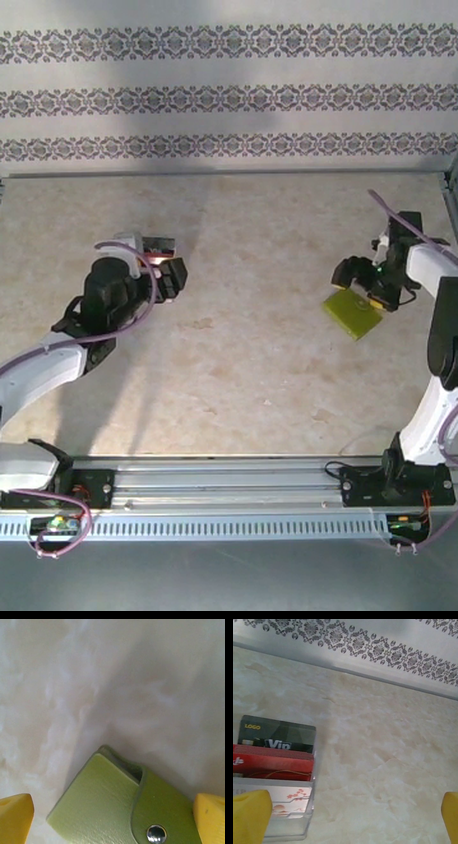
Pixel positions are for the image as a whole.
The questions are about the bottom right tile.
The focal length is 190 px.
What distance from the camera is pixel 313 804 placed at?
252 mm

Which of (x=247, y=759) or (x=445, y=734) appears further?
(x=445, y=734)

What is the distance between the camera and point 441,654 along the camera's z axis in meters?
0.526

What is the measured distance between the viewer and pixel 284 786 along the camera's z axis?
0.649 feet

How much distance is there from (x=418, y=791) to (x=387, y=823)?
9.7 cm

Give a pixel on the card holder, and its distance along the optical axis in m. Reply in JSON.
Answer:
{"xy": [289, 829], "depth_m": 0.220}

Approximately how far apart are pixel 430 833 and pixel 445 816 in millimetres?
249

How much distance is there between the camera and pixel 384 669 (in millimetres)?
534

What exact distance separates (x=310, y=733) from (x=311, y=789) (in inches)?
2.75

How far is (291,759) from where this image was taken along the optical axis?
212 mm

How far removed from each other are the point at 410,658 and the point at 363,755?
0.348m

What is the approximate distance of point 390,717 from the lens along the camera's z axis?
440mm

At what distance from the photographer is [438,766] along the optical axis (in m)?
0.394

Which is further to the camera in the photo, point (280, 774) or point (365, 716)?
point (365, 716)

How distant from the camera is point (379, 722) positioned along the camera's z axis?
41.2 cm

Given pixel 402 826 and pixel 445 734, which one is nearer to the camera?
pixel 402 826

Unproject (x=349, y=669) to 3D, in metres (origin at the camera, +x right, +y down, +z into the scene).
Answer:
(0.013, -0.170, 0.510)

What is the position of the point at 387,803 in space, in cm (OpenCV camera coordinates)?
(6.8, 11.6, 29.4)
